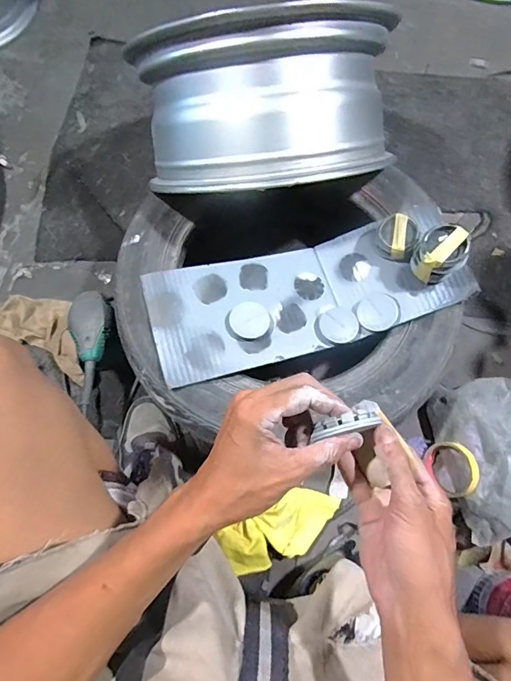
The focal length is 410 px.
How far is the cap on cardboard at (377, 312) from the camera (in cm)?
62.6
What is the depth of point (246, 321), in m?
0.602
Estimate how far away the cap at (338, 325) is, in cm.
62.6
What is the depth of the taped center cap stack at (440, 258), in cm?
58.9
